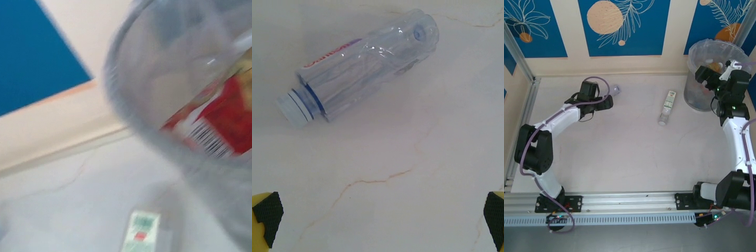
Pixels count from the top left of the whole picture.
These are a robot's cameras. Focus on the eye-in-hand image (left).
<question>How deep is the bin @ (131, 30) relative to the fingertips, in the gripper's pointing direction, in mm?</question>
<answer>Roughly 213 millimeters.</answer>
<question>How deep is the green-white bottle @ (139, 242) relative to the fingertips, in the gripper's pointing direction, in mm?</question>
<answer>Roughly 166 millimeters.</answer>
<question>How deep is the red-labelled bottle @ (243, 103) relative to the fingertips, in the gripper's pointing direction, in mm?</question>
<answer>Roughly 136 millimeters.</answer>
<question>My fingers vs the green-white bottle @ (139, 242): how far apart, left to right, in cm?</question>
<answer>3.1 centimeters right.</answer>
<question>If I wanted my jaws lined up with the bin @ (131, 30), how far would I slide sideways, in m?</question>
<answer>0.017 meters right.</answer>
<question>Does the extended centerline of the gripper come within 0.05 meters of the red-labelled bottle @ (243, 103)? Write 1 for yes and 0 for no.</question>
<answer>0</answer>
